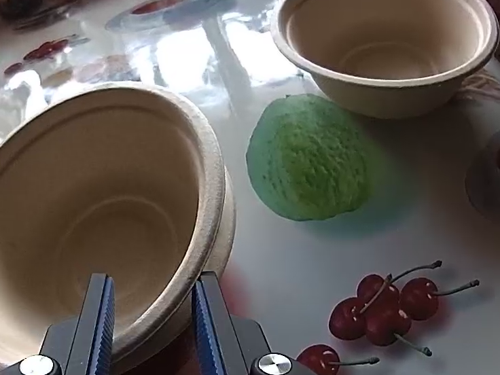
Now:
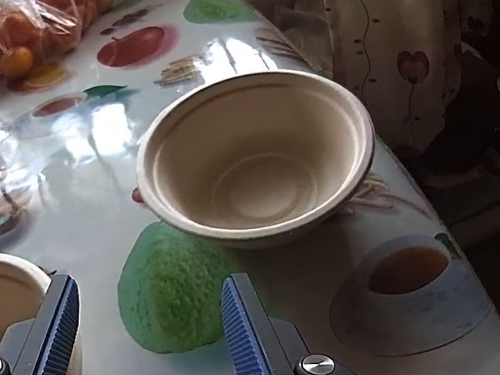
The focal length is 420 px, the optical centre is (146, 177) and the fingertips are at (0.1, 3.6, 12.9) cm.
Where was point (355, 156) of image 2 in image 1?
[479, 37]
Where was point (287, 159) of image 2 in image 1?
[406, 47]
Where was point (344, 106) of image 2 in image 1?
out of view
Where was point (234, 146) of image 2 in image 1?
[356, 31]
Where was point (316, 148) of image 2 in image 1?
[435, 36]
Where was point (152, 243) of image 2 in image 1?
[279, 117]
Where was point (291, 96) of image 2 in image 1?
out of view
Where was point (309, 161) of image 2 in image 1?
[428, 49]
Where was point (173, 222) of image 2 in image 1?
[320, 72]
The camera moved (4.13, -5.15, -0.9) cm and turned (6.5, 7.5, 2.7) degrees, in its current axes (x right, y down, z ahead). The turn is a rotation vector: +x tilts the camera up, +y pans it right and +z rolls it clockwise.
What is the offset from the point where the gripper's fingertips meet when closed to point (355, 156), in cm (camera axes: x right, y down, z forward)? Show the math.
In image 1: (479, 37)
Lens distortion: too large to triangulate
Depth ≈ 19.4 cm
Right of the camera ≈ 10.6 cm
Down from the camera ≈ -1.1 cm
From the fingertips = (right, down, depth) - fingertips = (10.6, -1.1, 19.4) - (0.1, 3.6, 12.9) = (10.5, -4.7, 6.5) cm
Between the fingers? no
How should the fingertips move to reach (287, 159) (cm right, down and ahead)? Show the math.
In image 1: (406, 47)
Lens distortion: too large to triangulate
Depth ≈ 25.9 cm
Right of the camera ≈ 9.0 cm
Down from the camera ≈ -1.1 cm
From the fingertips = (right, down, depth) - fingertips = (9.0, -1.1, 25.9) - (0.1, 3.6, 12.9) = (8.9, -4.7, 13.0) cm
Between the fingers? no
